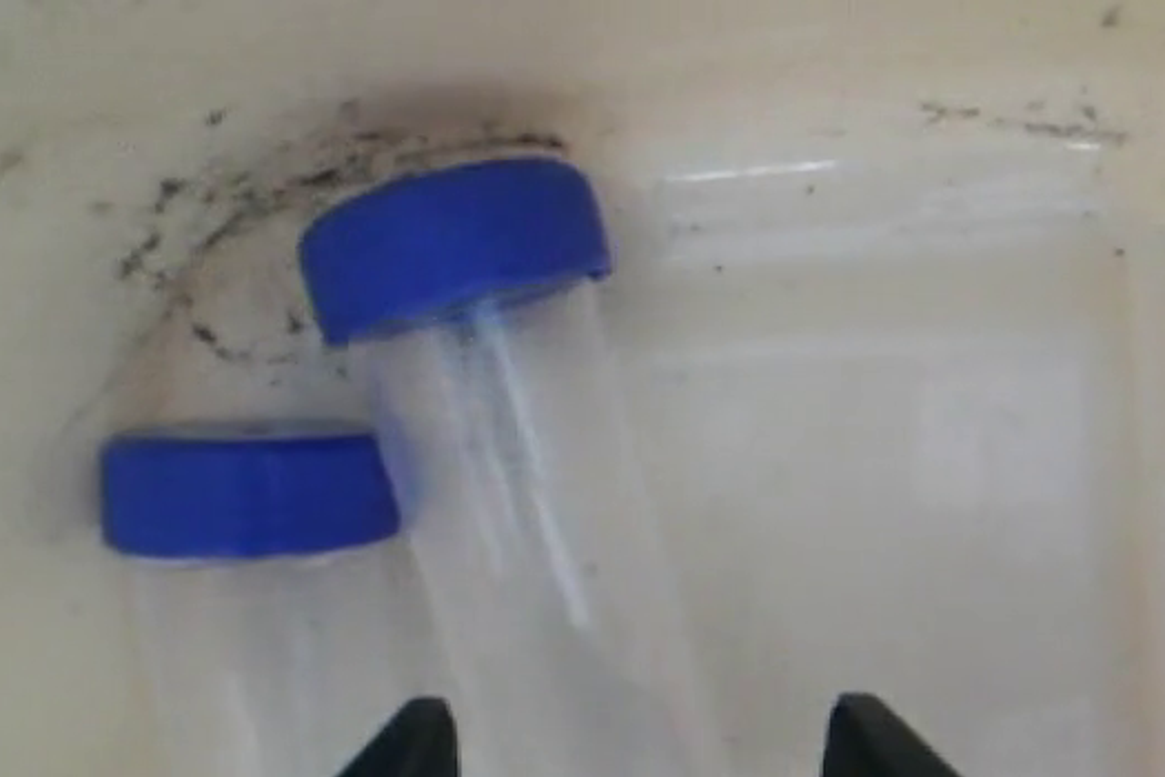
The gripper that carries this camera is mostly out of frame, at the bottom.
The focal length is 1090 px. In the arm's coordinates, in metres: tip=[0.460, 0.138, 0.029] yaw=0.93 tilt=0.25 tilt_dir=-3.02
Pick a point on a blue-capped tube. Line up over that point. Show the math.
Blue-capped tube: at (522, 533)
Where the gripper would land: (680, 668)
Gap right in the picture ≈ -0.022 m
Gap up in the picture ≈ 0.018 m
Picture right, in the arm's axes = (cos(yaw), sin(yaw)) = (cos(0.93), sin(0.93)) = (0.598, 0.802)
Picture up, in the arm's axes = (-sin(yaw), cos(yaw)) = (-0.802, 0.598)
Move = gap right * picture right + gap up * picture up = -0.022 * (0.598, 0.802) + 0.018 * (-0.802, 0.598) = (-0.028, -0.007) m
Target = tip + move = (0.460, 0.138) + (-0.028, -0.007) = (0.432, 0.131) m
Length of the move = sqrt((-0.028)^2 + (-0.007)^2) = 0.029 m
Lined up to begin with (within 0.02 m)? 0.029 >= 0.02, so no
